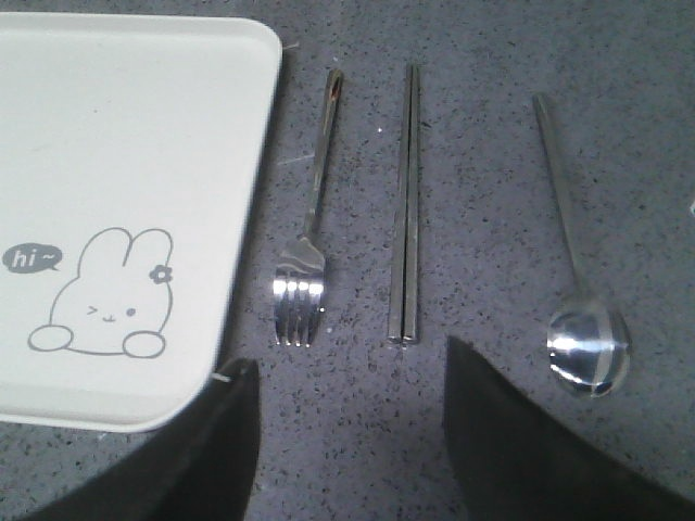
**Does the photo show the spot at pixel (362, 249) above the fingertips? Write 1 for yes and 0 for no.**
1

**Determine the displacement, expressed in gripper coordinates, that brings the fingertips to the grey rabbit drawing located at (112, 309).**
left 11.8 centimetres, down 5.1 centimetres and forward 13.9 centimetres

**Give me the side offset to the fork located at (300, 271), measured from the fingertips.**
left 2.6 centimetres

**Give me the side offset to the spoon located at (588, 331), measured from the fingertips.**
right 10.9 centimetres

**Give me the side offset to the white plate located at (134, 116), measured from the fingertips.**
left 13.3 centimetres

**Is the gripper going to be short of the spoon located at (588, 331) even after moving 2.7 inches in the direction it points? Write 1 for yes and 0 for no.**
1

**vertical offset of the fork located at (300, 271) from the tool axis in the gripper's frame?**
down 3.4 centimetres

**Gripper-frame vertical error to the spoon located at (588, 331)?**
down 5.3 centimetres

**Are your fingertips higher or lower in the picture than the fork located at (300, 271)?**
lower

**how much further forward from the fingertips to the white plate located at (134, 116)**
23.7 centimetres

